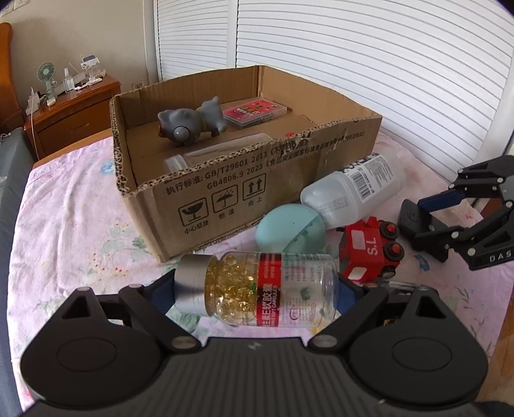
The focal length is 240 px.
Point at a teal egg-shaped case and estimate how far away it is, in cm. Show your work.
Pixel: (286, 231)
Opposite edges: (256, 227), (325, 230)
Size in pixels = √((325 - 256)² + (230 - 227)²) = 69 px
Real size ≈ 5.7 cm
Distance = focal length · real size / size in pixels = 240 · 5.7 / 69 = 19.8 cm
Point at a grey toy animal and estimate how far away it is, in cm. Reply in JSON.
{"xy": [192, 123], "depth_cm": 23.7}
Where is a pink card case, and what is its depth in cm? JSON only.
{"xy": [254, 112], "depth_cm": 31.5}
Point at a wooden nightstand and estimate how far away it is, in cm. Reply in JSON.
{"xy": [74, 106], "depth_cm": 70.5}
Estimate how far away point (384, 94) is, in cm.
42.2
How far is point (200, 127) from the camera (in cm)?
24.7
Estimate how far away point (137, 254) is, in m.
0.183
